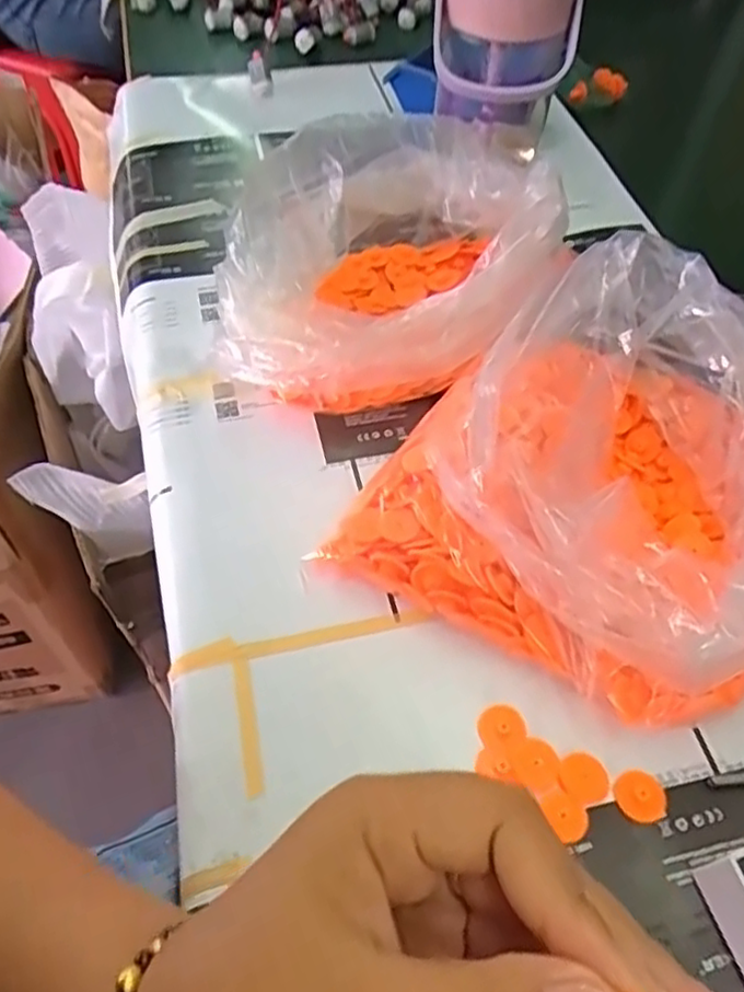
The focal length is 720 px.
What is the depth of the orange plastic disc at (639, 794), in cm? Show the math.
Edges: (614, 796), (666, 796)
Actual span ≈ 2.3 cm
Apparent span = 666 - 614 = 52 px
Depth = focal length · actual span / apparent span = 720 · 2.3 / 52 = 31.8 cm
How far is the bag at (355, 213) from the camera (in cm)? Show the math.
Edges: (218, 267), (556, 267)
Actual span ≈ 21.6 cm
Apparent span = 556 - 218 = 338 px
Depth = focal length · actual span / apparent span = 720 · 21.6 / 338 = 46.0 cm
